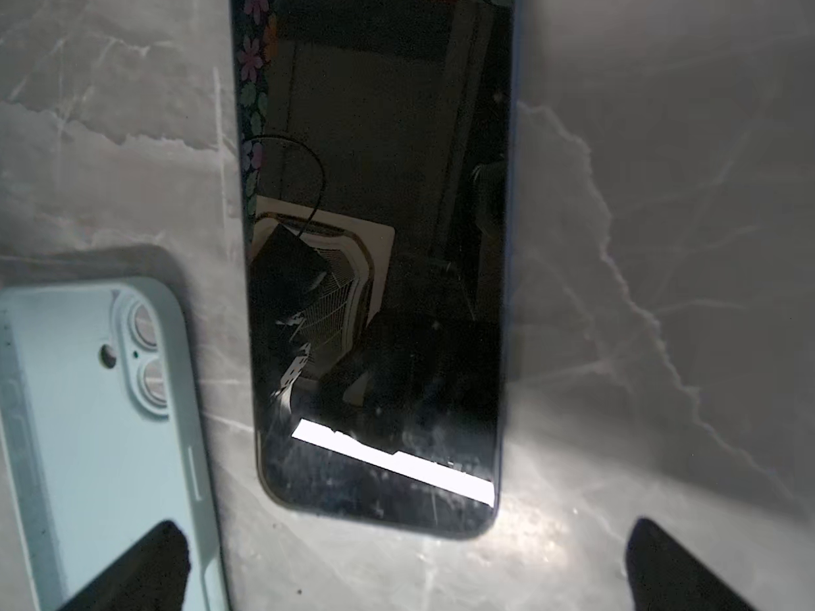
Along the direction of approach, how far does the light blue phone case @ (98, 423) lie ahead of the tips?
0.056 meters in the pointing direction.
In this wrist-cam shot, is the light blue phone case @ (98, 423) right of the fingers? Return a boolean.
False
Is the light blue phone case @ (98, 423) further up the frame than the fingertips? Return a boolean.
True.
